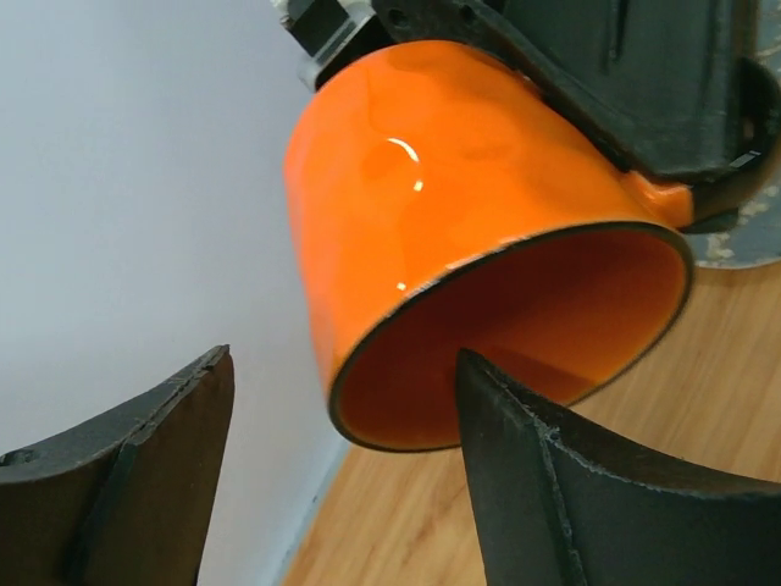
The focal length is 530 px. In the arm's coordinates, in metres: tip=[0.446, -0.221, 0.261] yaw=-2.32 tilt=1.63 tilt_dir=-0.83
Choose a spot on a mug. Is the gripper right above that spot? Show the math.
Mug: at (494, 247)
Where the gripper would land: (729, 548)
Error right in the picture ≈ 0.062 m, after correcting for the viewing angle (in raw pixels, the point is left of the landing spot)
Error up in the picture ≈ -0.019 m, after correcting for the viewing angle (in raw pixels, the point is above the landing spot)
Picture right, in the arm's axes = (cos(yaw), sin(yaw)) = (cos(-2.32), sin(-2.32)) = (-0.681, -0.732)
Picture up, in the arm's axes = (-sin(yaw), cos(yaw)) = (0.732, -0.681)
Move = error right * picture right + error up * picture up = 0.062 * (-0.681, -0.732) + (-0.019) * (0.732, -0.681) = (-0.056, -0.032) m
Goal = tip + move = (0.446, -0.221) + (-0.056, -0.032) = (0.390, -0.253) m
Distance to move = sqrt((-0.056)^2 + (-0.032)^2) = 0.064 m
Lined up (within 0.02 m)? 0.064 >= 0.02, so no
